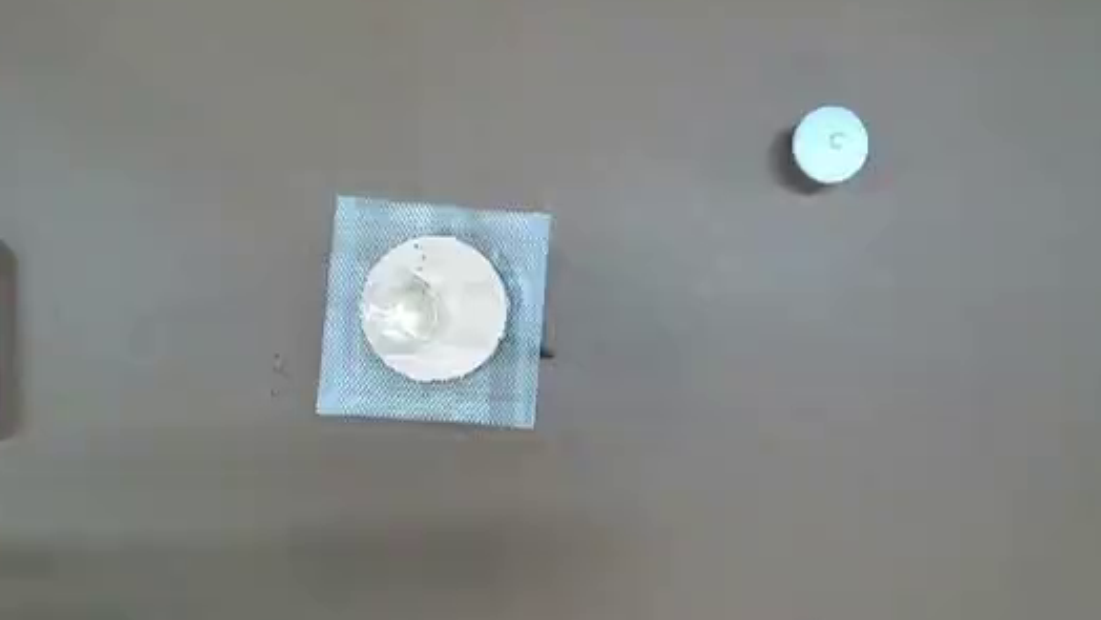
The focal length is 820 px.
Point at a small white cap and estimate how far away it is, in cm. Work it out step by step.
Location: (831, 143)
Opposite edges: (829, 106), (829, 183)
Span in pixels = 183 - 106 = 77 px
True span ~ 5.4 cm
Depth = focal length * true span / span in pixels = 820 * 5.4 / 77 = 57.5 cm
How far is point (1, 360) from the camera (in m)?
0.600
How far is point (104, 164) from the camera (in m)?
0.596
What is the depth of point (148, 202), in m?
0.597
